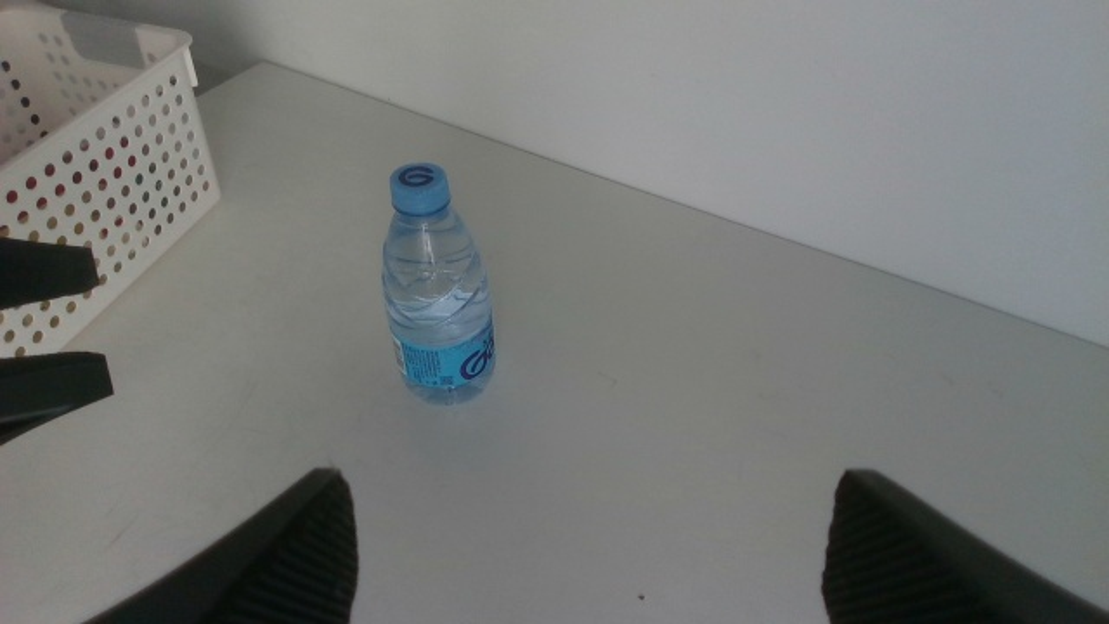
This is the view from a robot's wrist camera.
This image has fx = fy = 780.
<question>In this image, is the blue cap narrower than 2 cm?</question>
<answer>no</answer>
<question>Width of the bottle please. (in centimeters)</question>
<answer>6.2 cm</answer>
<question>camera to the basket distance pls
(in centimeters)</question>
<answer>55.8 cm</answer>
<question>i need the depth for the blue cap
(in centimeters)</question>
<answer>43.2 cm</answer>
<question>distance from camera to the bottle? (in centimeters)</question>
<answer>44.9 cm</answer>
